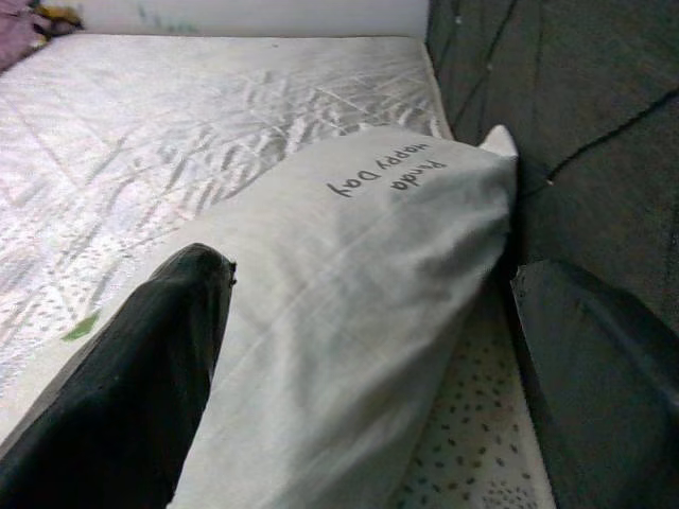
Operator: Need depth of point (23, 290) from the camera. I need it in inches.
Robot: Depth: 22.0 inches.
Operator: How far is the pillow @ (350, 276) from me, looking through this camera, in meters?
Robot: The depth is 0.344 meters.
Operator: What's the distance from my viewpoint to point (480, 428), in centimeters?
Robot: It's roughly 41.2 centimeters from the lens.
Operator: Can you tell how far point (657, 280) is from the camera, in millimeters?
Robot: Its depth is about 256 millimeters.
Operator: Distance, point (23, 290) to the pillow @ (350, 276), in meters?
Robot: My estimate is 0.469 meters.
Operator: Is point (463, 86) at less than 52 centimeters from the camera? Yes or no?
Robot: no
